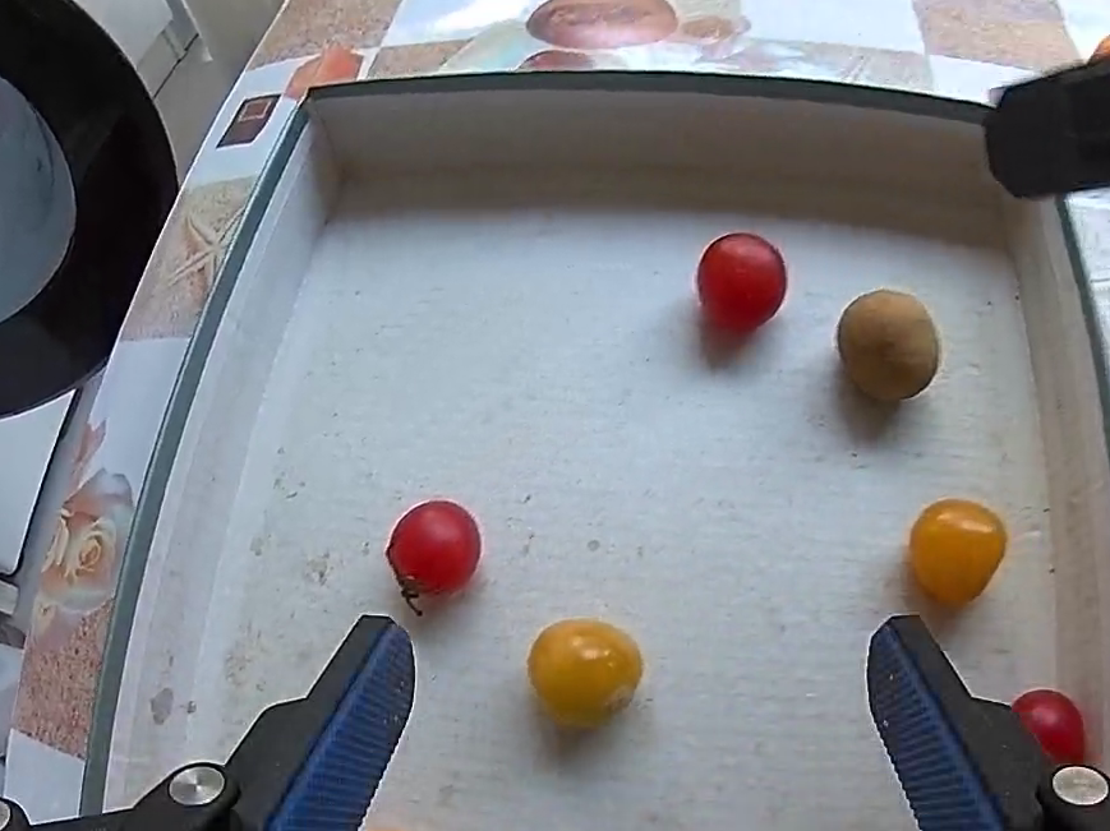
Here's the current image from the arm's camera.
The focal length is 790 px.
For the white tray at (459, 312) to end up at the red tomato at (744, 277), does it shift right or left?
a) left
b) right
Answer:
b
Is the width of the yellow tomato at (580, 663) over 1 cm?
a) Yes
b) No
Answer:
a
With fingers that open to 0.9 cm, is the red tomato at (744, 277) too wide for the gripper to close around it?
a) Yes
b) No
Answer:
a
In this photo, which way must the red tomato at (744, 277) travel vertically to reach the yellow tomato at (580, 663): up or down?
a) up
b) down
Answer:
b
What 3D move in camera directions (left/right, up/down, forward/back) takes the white tray at (459, 312) to the position of the yellow tomato at (580, 663)?
a) 3.6 cm right, 7.4 cm up, 5.8 cm back
b) 3.6 cm left, 7.4 cm down, 5.8 cm back
c) 3.6 cm right, 7.4 cm down, 5.8 cm back
d) 3.6 cm left, 7.4 cm up, 5.8 cm back
Answer:
c
